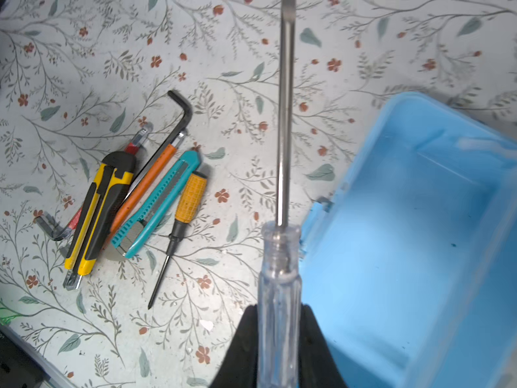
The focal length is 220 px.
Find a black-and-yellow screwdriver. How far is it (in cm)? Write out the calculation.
Location: (196, 185)
Endpoints: (148, 308), (200, 173)
Apparent size = √((200 − 148)² + (308 − 173)²) = 145 px
Actual size ≈ 16.4 cm
Depth = focal length × actual size / apparent size = 220 × 16.4 / 145 = 24.9 cm
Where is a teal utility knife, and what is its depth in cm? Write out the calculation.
Location: (134, 233)
Endpoints: (119, 252), (197, 153)
Apparent size = √((197 − 119)² + (252 − 153)²) = 126 px
Actual size ≈ 14.2 cm
Depth = focal length × actual size / apparent size = 220 × 14.2 / 126 = 24.8 cm
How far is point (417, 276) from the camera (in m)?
0.23
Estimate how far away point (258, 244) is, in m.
0.26
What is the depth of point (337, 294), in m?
0.23
